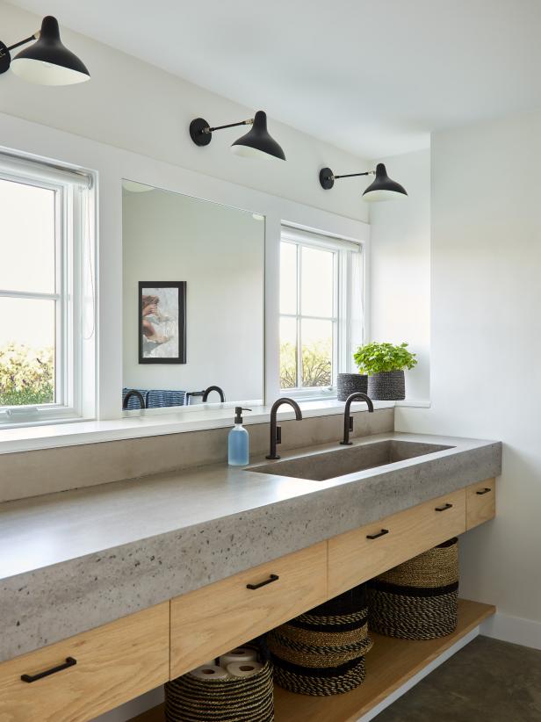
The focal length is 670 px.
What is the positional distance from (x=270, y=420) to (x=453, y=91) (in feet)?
5.33

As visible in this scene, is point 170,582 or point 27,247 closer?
point 170,582

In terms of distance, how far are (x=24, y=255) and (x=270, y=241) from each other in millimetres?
1220

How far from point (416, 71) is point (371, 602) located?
2.30 meters

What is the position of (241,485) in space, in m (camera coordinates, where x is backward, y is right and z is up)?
(-2.14, -0.09, -0.40)

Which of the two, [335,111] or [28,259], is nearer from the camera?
[28,259]

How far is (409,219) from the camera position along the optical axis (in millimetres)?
3729

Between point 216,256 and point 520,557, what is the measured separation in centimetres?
201

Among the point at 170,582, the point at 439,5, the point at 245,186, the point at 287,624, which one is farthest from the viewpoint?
the point at 245,186

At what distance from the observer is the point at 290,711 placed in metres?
2.33

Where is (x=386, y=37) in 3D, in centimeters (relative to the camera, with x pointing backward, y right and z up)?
(-238, 41, 115)

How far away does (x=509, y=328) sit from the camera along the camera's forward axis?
10.5ft

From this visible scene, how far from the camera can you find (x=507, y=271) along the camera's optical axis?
10.6 ft

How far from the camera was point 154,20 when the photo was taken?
2.25m

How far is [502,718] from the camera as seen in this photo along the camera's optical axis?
2539 mm

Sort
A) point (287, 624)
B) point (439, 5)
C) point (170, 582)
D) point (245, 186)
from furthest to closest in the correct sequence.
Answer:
1. point (245, 186)
2. point (287, 624)
3. point (439, 5)
4. point (170, 582)

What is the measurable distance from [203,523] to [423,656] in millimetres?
1616

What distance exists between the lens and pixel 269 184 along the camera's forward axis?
3.15 meters

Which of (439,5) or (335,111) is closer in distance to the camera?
(439,5)

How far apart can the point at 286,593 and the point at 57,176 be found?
1551mm

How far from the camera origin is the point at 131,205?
2516mm

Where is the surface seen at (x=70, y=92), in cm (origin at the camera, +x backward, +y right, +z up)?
(-228, -68, 91)

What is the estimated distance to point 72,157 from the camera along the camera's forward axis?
2279mm
